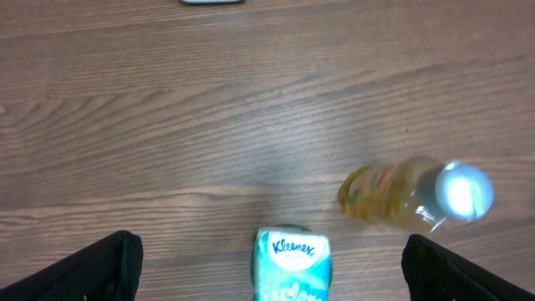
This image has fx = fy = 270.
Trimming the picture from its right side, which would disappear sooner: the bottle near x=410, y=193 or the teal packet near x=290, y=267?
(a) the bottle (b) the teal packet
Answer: (a)
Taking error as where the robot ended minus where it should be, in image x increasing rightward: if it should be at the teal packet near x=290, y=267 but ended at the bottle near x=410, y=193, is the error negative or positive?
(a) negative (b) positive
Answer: (b)
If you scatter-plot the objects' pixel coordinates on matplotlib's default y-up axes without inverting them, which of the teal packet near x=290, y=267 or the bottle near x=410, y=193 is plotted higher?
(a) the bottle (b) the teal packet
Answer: (b)
